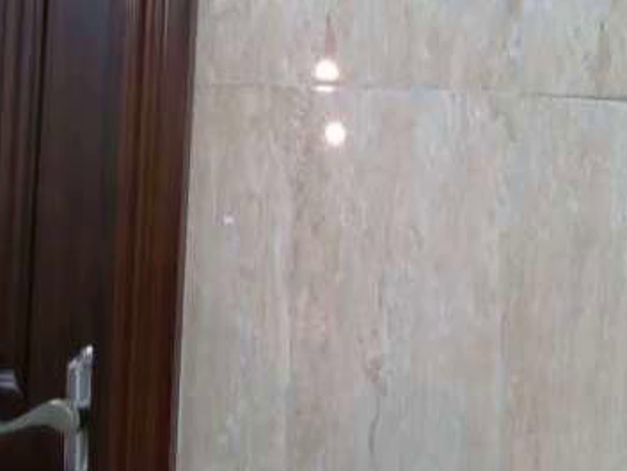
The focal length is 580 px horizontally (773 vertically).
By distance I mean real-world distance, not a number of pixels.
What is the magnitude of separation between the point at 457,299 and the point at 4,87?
440mm

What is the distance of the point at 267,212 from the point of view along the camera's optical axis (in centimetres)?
42.6

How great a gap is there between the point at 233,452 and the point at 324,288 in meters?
0.111

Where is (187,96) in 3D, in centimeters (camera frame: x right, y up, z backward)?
(-9.0, 7.3, -41.7)

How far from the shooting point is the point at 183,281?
415 millimetres

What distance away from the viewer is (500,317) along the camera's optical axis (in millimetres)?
408

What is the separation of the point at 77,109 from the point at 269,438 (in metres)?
0.302

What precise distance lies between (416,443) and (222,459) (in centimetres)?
13.9

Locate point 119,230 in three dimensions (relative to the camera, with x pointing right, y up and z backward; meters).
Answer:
(-0.143, 0.003, -0.419)

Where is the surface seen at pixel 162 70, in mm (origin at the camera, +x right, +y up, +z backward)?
(-110, 89, -423)

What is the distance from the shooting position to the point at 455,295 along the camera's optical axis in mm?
411

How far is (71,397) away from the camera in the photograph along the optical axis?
19.62 inches

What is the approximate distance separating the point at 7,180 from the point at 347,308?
0.345 metres

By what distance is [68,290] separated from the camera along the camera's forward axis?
1.703 feet

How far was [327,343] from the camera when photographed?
1.355 feet

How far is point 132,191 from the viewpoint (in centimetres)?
42.0

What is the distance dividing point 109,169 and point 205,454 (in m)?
0.176

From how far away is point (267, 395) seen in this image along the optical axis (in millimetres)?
412
